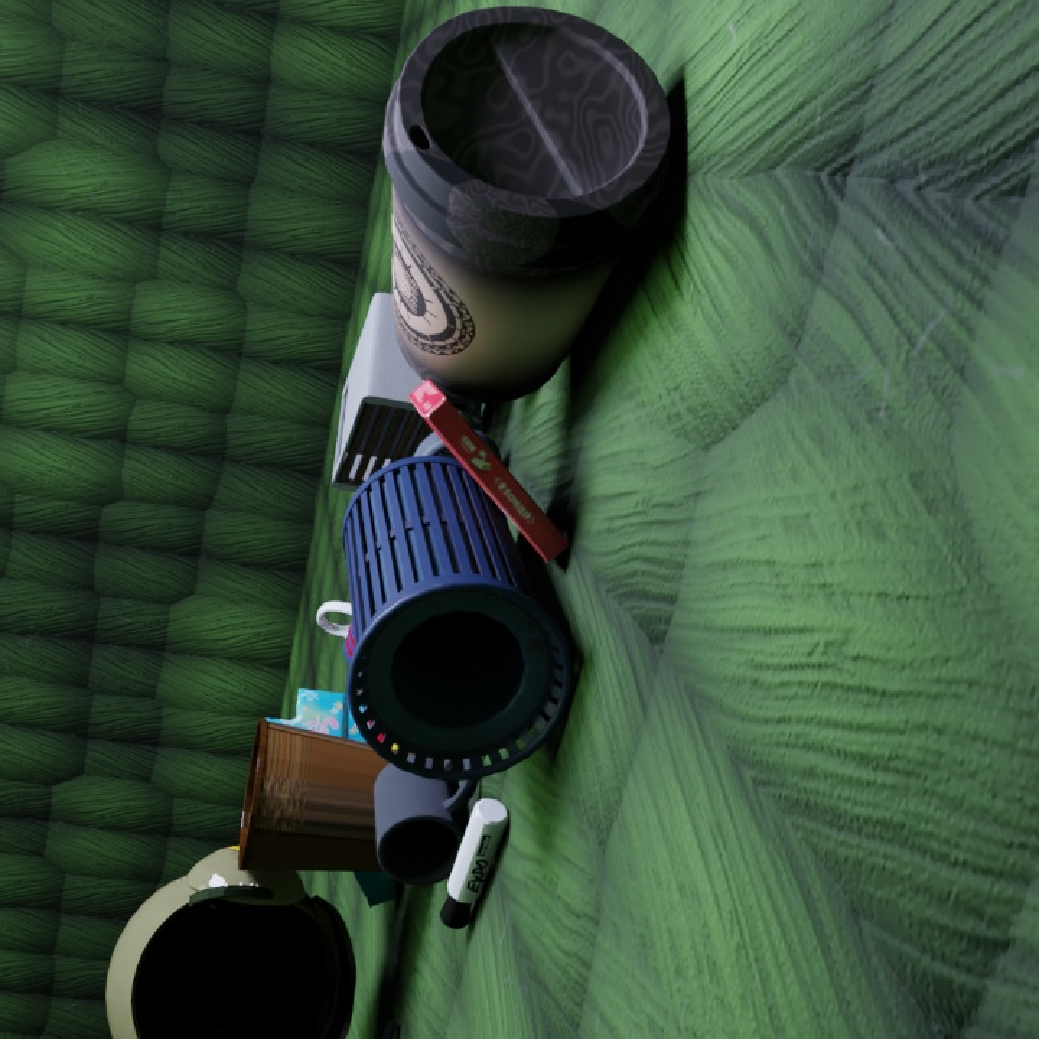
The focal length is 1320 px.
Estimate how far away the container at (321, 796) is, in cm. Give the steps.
Opposite edges: (309, 730), (309, 871)
Physical span across the line of sight ~ 12.5 cm
Span in the image = 871 - 730 = 141 px
Depth = focal length * physical span / span in the image = 1320 * 12.5 / 141 = 117.0 cm
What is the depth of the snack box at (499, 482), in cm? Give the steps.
Opposite edges: (416, 387), (564, 559)
Physical span across the line of sight ~ 15.5 cm
Span in the image = sqrt((564 - 416)**2 + (559 - 387)**2) = 227 px
Depth = focal length * physical span / span in the image = 1320 * 15.5 / 227 = 90.1 cm
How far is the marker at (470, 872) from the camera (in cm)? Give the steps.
Opposite edges: (497, 799), (451, 928)
Physical span across the line of sight ~ 9.9 cm
Span in the image = sqrt((497 - 451)**2 + (928 - 799)**2) = 137 px
Depth = focal length * physical span / span in the image = 1320 * 9.9 / 137 = 95.4 cm
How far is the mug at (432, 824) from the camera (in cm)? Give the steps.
Opposite edges: (410, 772), (410, 885)
Physical span across the line of sight ~ 9.0 cm
Span in the image = 885 - 772 = 113 px
Depth = focal length * physical span / span in the image = 1320 * 9.0 / 113 = 105.1 cm
